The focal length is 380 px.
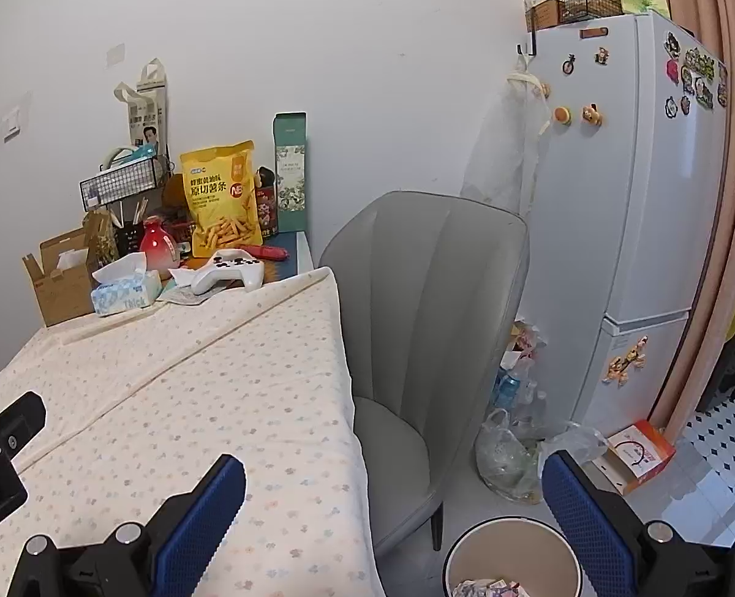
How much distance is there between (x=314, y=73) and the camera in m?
0.976

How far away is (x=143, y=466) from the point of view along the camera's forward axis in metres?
0.315

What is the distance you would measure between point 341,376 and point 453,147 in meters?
0.949

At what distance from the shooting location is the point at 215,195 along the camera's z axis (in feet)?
2.854

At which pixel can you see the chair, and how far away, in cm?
(429, 356), 70.0 cm

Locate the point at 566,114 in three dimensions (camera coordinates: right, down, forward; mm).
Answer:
(553, -552, 879)

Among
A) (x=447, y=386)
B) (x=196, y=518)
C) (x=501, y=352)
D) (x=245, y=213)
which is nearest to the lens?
(x=196, y=518)

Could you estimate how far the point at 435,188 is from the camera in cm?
118.8

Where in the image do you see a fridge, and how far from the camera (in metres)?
(631, 221), 0.756 metres

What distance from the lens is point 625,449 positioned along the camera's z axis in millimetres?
992

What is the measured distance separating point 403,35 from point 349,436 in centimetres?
114.5

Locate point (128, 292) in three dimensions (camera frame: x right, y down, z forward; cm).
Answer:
(-46.7, -2.7, 63.2)

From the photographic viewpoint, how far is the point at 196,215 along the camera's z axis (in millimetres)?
882

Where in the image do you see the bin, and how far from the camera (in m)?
[513,577], 0.588 m

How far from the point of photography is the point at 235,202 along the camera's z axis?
88.9 centimetres

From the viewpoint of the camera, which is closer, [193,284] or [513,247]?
[513,247]

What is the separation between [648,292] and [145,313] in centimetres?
120.8

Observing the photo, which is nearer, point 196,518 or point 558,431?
point 196,518

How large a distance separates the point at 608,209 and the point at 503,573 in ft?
3.028

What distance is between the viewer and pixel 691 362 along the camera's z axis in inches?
37.05
